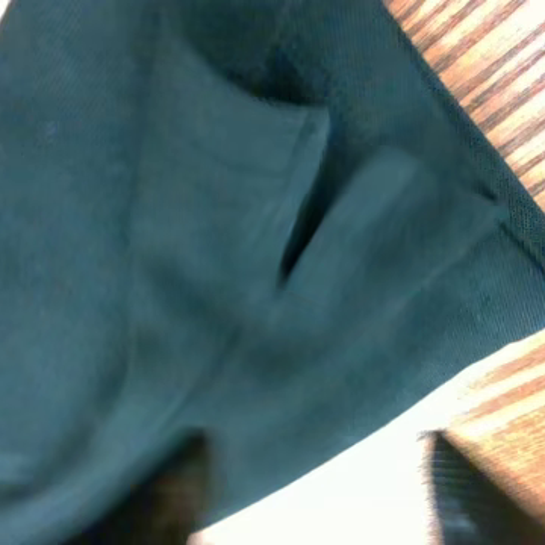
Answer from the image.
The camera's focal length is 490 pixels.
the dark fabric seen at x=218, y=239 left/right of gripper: Left
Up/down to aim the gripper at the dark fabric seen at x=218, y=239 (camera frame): Up
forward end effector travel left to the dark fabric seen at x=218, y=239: 2.5 inches
